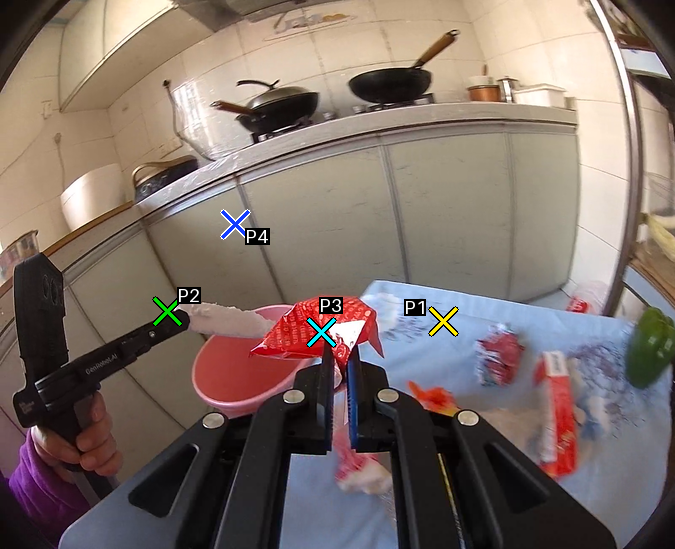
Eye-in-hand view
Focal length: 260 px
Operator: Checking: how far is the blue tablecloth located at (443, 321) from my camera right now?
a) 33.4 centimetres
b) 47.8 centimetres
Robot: a) 33.4 centimetres
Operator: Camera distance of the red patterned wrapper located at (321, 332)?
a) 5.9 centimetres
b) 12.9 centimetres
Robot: b) 12.9 centimetres
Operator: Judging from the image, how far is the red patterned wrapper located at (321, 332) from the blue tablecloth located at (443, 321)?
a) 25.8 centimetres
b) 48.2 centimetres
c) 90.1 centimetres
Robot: a) 25.8 centimetres
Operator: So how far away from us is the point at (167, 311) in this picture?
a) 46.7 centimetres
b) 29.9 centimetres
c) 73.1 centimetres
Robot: c) 73.1 centimetres
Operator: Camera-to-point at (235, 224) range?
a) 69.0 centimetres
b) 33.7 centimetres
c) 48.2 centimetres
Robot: a) 69.0 centimetres
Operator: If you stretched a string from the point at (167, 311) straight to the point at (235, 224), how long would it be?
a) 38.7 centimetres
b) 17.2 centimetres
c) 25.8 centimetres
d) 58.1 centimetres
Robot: a) 38.7 centimetres
